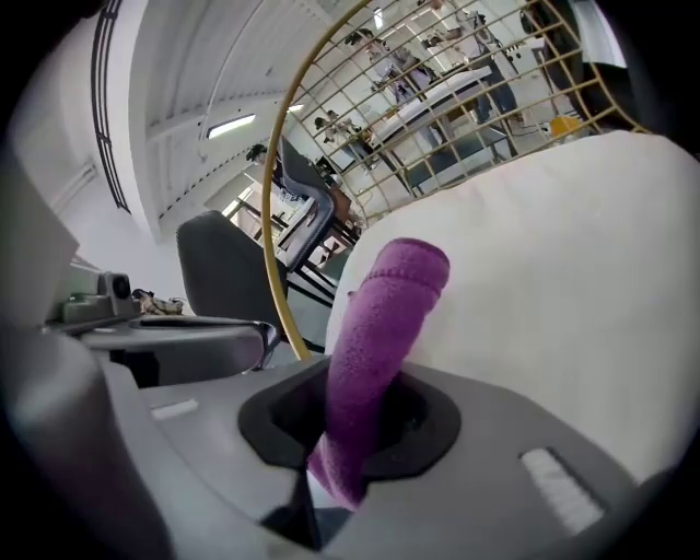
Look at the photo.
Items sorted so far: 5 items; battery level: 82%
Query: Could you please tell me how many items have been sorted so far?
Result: So far, 5 items have been sorted.
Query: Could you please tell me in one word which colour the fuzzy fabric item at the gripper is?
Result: Purple
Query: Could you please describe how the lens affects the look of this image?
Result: The image has a strong wide-angle, fisheye look with dark, rounded corners.
Query: Which is at less depth: the surface at (474,306) or the cloth at (384,317)?
Result: Looks like the cloth at (384,317).
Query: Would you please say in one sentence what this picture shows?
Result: A fisheye view from a gripper device shows a purple fabric item that looks like a sock in front of a white surface and a gold wire basket, with chairs, tables and people in the room behind.
